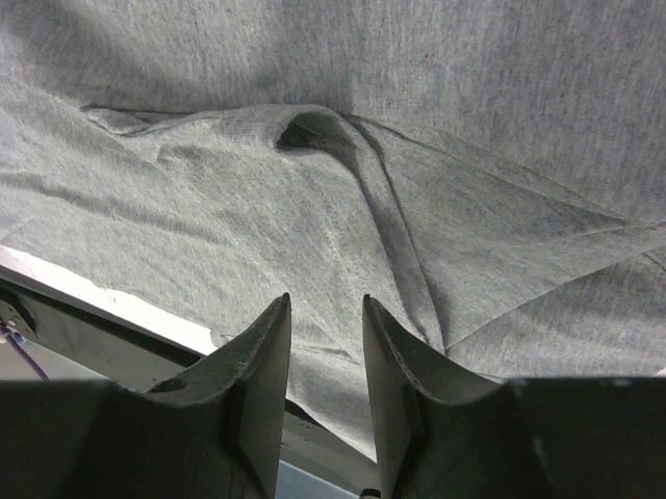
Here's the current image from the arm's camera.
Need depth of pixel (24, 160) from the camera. Maybe 238 mm.
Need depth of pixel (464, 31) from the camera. Maybe 110 mm.
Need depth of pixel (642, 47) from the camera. Maybe 98 mm.
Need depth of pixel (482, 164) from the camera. Maybe 133 mm.
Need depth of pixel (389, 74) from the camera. Maybe 125 mm.
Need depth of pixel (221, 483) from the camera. Maybe 64 mm.
